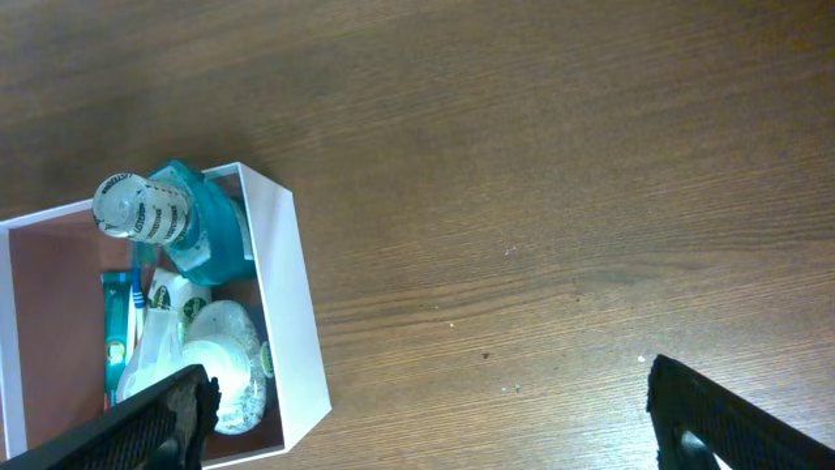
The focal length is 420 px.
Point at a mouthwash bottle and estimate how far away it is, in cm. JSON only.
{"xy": [170, 210], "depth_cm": 21.4}
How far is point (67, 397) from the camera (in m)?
0.335
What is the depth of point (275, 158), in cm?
38.1
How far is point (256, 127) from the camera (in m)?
0.387
